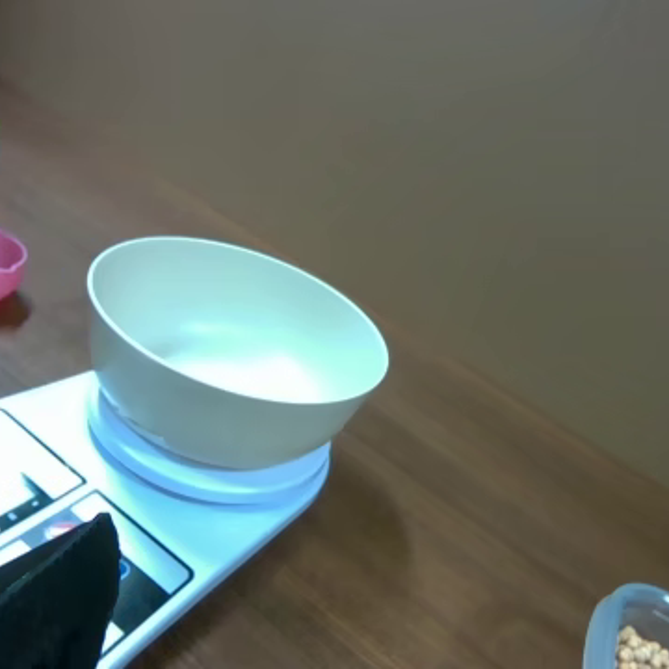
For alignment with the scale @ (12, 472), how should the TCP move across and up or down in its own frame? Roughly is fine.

left 19 cm, then down 10 cm

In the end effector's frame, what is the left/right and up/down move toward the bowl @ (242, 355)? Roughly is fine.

left 11 cm, then down 11 cm

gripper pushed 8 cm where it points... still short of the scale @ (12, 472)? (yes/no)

yes

